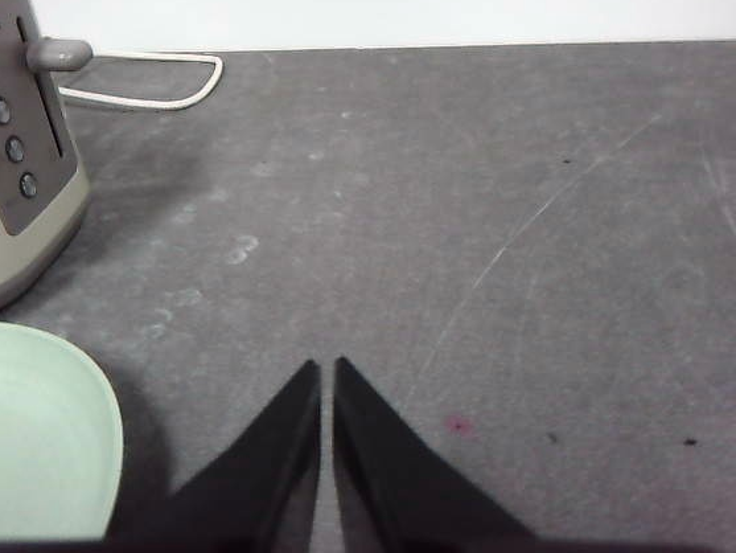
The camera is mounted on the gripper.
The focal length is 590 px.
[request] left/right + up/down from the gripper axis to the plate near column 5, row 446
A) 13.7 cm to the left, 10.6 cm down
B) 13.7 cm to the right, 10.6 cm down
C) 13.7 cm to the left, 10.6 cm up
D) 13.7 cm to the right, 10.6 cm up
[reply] A
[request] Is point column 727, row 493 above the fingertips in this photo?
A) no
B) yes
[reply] A
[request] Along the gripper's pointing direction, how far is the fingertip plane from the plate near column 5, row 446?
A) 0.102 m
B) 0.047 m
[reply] A
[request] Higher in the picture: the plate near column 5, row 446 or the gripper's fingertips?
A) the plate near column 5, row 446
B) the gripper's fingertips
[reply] B
